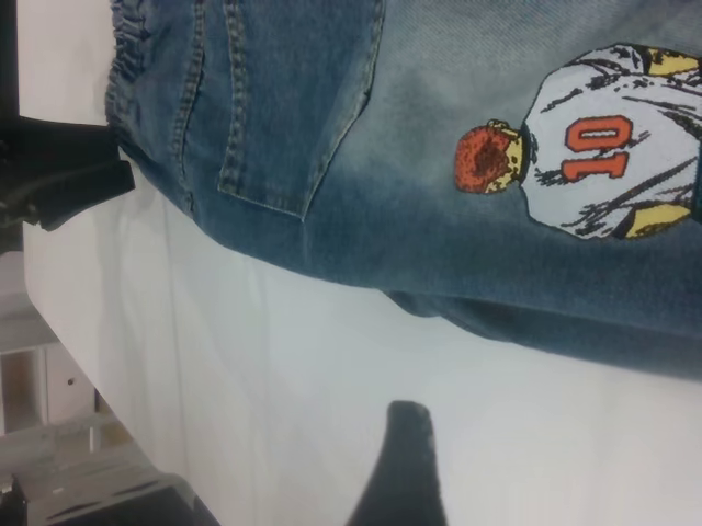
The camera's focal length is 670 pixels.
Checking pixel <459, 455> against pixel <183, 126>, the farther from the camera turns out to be pixel <183, 126>.
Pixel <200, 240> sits 17.7 inches from the camera.
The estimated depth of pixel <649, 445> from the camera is 8.5 inches.
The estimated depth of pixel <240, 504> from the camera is 17.8 inches.
